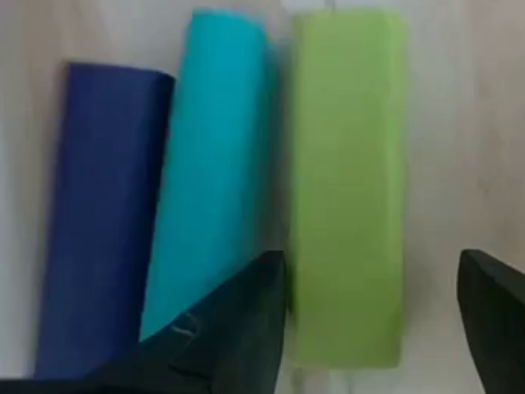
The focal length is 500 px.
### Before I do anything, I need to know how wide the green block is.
2.3 cm

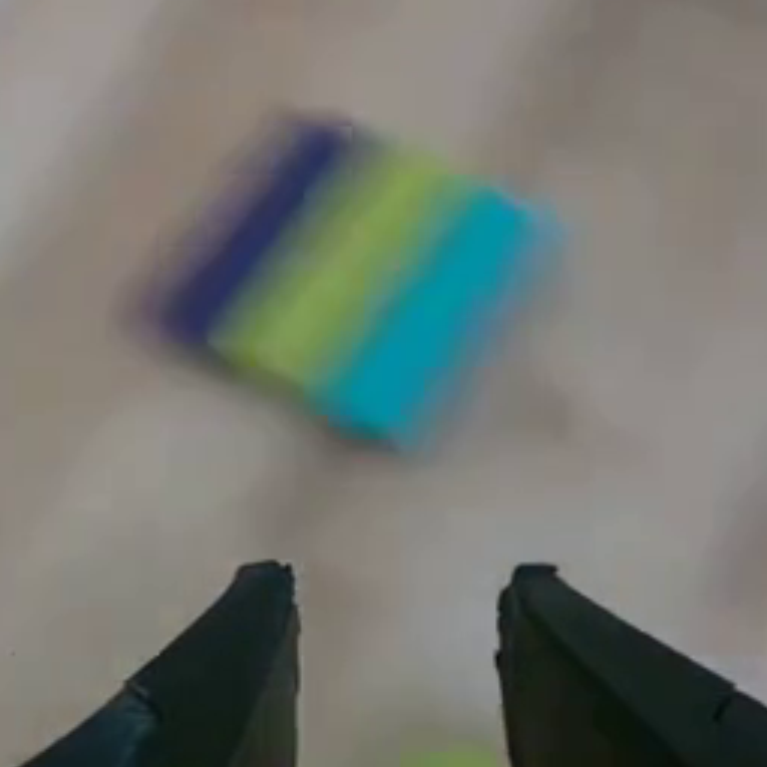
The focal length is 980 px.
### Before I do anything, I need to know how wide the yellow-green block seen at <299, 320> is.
2.8 cm

